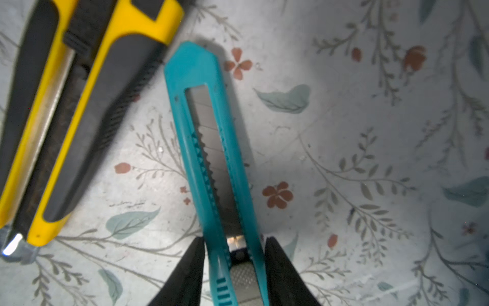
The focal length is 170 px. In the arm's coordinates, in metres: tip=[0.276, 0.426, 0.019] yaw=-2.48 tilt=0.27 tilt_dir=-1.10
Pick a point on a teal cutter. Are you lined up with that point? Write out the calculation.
Teal cutter: pixel (209, 148)
Spot straight below the gripper: (233, 247)
Error right in the image ≈ -0.012 m
Error up in the image ≈ 0.051 m
Image right, in the arm's axes = (cos(yaw), sin(yaw)) = (cos(-2.48), sin(-2.48)) = (-0.789, -0.614)
Image up, in the arm's axes = (-sin(yaw), cos(yaw)) = (0.614, -0.789)
Move = error right × image right + error up × image up = -0.012 × (-0.789, -0.614) + 0.051 × (0.614, -0.789) = (0.041, -0.033) m
New position = tip + move = (0.276, 0.426) + (0.041, -0.033) = (0.317, 0.393) m
Length of the move = √(0.041² + (-0.033)²) = 0.053 m
Lined up (within 0.02 m)? 0.053 ≥ 0.02, so no
